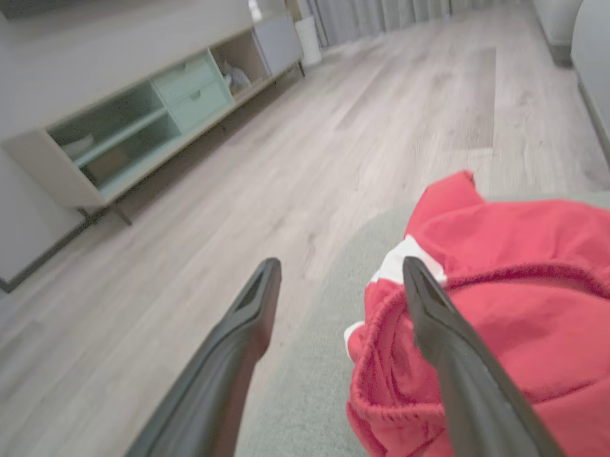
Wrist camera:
1. Of the two, the red cloth @ x=556, y=317 and the low TV cabinet @ x=143, y=113, which is closest to the camera?
The closer one is the red cloth.
2. Of the two, the spot at pixel x=64, y=303 and the spot at pixel x=248, y=145, which is closest to the camera?
The closer one is the spot at pixel x=64, y=303.
3. Of the two, the spot at pixel x=380, y=52 and the spot at pixel x=125, y=108, which is closest to the camera?
The closer one is the spot at pixel x=125, y=108.
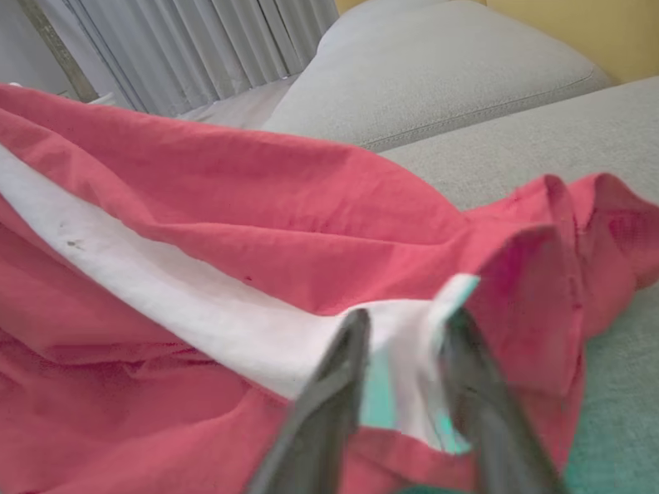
4. Of the two, the spot at pixel x=356, y=222 and the garment @ x=202, y=205, which is closest to the camera?
The closer one is the spot at pixel x=356, y=222.
5. Of the two, the spot at pixel x=115, y=80 and the spot at pixel x=228, y=350, which is closest to the camera?
The closer one is the spot at pixel x=228, y=350.
6. Of the two, the spot at pixel x=331, y=114 and the spot at pixel x=139, y=245, which is closest to the camera?
The closer one is the spot at pixel x=139, y=245.
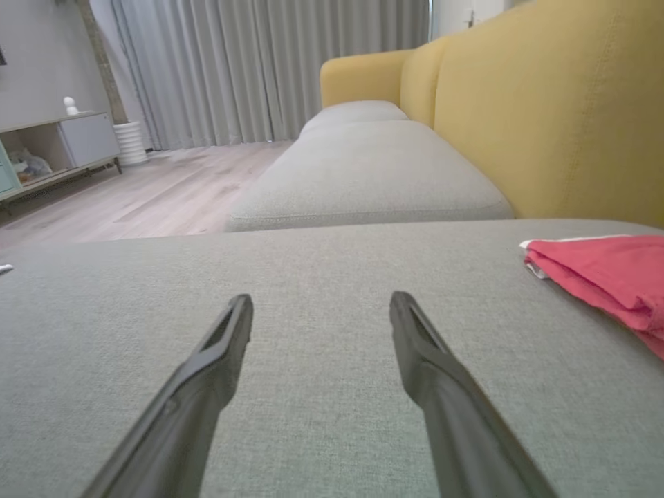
7. Of the two, the spot at pixel x=102, y=205 and the spot at pixel x=369, y=33, which is closest to the camera?
The closer one is the spot at pixel x=102, y=205.
8. Of the two, the spot at pixel x=523, y=360 and the spot at pixel x=611, y=24, which is closest to the camera?
The closer one is the spot at pixel x=523, y=360.
9. Of the two, the spot at pixel x=489, y=123 and the spot at pixel x=306, y=375, which is closest to the camera?
The closer one is the spot at pixel x=306, y=375.
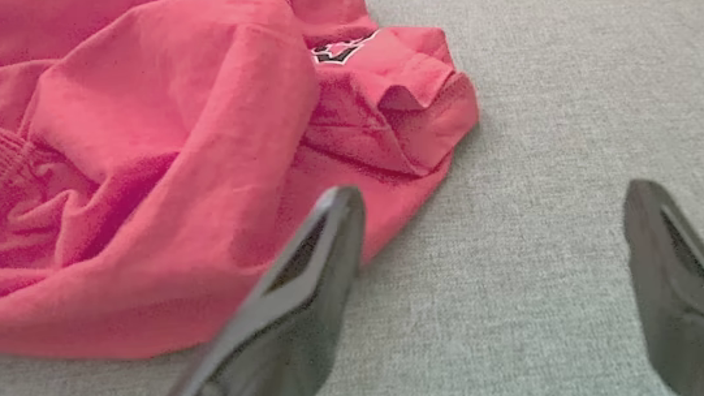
10. Of the two, the spot at pixel x=246, y=121 and the spot at pixel x=530, y=123, which is closest to the camera?
The closer one is the spot at pixel x=246, y=121.
